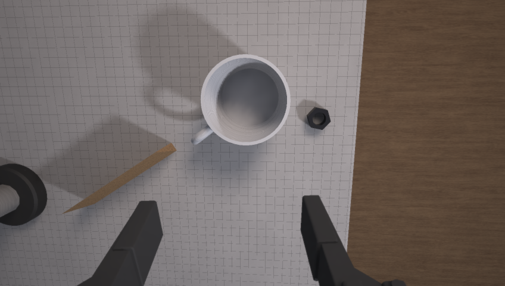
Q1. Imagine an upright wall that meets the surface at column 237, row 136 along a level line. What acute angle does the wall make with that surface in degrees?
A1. 5

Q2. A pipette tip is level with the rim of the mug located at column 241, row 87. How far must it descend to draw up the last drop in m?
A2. 0.074

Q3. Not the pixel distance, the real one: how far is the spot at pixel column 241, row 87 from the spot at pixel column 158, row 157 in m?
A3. 0.140

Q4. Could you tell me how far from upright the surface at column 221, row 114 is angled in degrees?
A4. 6

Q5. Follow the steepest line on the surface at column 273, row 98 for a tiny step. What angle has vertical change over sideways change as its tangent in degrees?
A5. 0

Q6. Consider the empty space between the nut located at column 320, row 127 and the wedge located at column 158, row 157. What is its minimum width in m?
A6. 0.182

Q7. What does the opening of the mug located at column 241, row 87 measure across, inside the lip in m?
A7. 0.087

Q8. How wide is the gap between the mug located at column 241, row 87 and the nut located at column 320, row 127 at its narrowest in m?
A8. 0.035

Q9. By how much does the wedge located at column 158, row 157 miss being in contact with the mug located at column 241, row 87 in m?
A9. 0.043

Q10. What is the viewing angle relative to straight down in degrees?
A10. 13

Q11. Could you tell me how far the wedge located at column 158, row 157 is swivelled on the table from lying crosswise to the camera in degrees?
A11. 33

